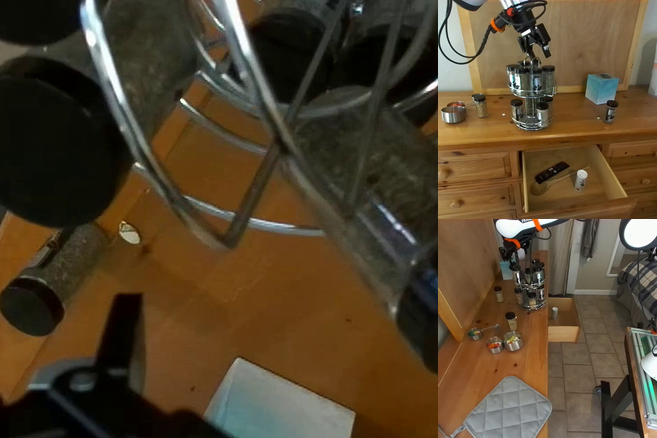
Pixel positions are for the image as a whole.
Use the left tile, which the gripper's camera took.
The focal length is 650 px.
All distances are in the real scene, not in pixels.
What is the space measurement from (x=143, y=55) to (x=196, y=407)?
0.48 m

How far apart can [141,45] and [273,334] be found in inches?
14.83

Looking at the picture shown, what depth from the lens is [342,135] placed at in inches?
7.72

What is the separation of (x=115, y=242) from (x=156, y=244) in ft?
0.11

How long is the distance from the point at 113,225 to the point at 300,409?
210 millimetres

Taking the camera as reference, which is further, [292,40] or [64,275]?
[64,275]

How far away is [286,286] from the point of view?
487mm

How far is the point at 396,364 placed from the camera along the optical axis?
499 mm

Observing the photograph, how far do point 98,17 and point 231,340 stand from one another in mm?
441

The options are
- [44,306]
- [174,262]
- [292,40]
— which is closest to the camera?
[292,40]

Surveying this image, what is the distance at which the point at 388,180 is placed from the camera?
180 millimetres

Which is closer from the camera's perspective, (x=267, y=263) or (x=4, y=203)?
(x=4, y=203)

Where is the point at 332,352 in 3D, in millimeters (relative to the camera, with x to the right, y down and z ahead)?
(89, 105, 512)

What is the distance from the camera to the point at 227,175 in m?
0.44

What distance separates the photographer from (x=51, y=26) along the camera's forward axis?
0.446ft

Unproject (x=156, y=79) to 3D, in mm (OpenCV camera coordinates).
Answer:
(-17, -38, 179)

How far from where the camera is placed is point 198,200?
453 mm

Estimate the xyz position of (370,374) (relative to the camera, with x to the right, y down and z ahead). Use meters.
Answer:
(0.118, 0.122, 0.513)

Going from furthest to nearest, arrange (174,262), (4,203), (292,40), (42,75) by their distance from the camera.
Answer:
1. (174,262)
2. (292,40)
3. (4,203)
4. (42,75)

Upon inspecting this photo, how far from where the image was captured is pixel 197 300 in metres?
0.52

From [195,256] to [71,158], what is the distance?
13.26 inches

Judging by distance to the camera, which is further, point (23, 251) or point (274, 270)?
point (23, 251)

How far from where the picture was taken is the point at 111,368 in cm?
12.2
